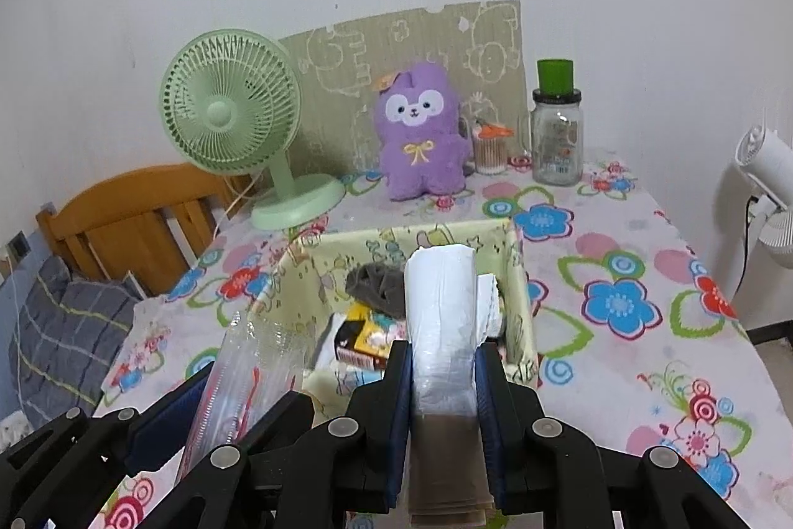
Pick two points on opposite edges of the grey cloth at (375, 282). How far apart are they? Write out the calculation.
True size ≈ 3.8 cm
Edge pixels: (375, 262), (375, 312)
Apparent size = 312 - 262 = 50 px
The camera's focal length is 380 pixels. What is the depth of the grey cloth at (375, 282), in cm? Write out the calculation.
Depth = focal length × true size / apparent size = 380 × 3.8 / 50 = 28.9 cm
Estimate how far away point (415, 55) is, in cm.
57.8
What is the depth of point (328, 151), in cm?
68.4
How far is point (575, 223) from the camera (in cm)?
46.4
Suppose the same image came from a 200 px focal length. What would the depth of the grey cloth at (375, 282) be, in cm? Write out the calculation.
Depth = focal length × true size / apparent size = 200 × 3.8 / 50 = 15.2 cm
